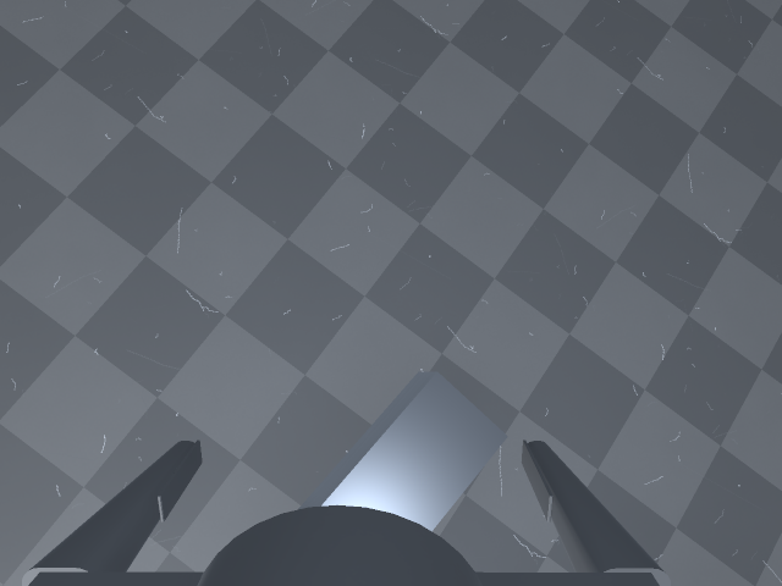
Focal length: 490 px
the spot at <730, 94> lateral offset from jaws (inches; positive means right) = 6
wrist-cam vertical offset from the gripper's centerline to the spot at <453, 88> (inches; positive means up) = 5
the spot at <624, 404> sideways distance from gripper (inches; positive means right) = 4
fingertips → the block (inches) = 1
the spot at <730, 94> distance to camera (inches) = 9
